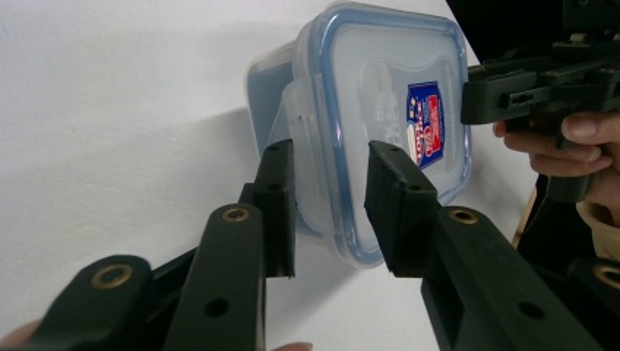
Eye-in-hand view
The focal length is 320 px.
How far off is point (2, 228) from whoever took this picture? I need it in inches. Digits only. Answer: 3.6
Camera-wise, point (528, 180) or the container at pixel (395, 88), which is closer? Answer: container at pixel (395, 88)
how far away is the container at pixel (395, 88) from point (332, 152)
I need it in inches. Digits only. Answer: 1.8
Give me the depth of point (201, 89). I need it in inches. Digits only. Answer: 5.8
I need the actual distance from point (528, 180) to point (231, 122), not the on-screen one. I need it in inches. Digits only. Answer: 15.4
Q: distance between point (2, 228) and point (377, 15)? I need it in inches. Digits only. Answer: 5.4
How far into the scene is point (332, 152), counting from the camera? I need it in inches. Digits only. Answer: 3.6
